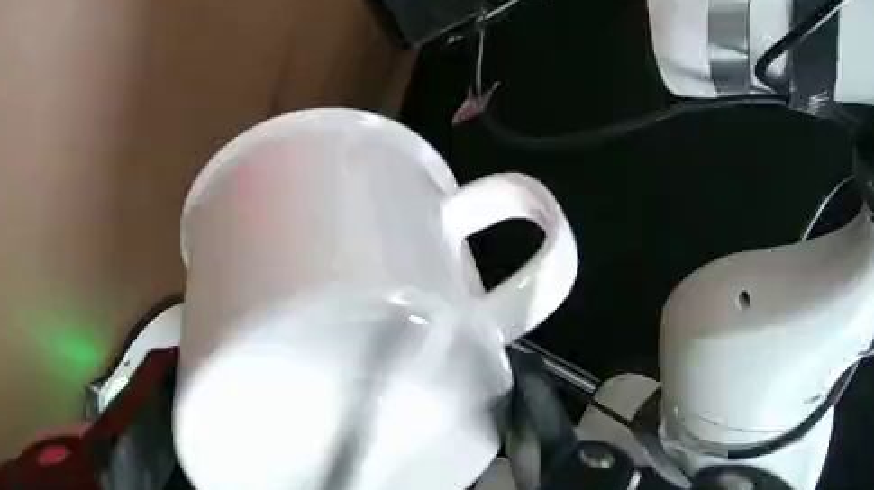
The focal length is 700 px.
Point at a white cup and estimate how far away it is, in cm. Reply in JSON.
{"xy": [343, 372], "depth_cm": 12.4}
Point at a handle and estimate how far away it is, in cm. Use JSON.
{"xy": [532, 294], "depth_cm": 14.3}
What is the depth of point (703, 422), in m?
0.423
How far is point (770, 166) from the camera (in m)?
1.073
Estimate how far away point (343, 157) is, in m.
0.150
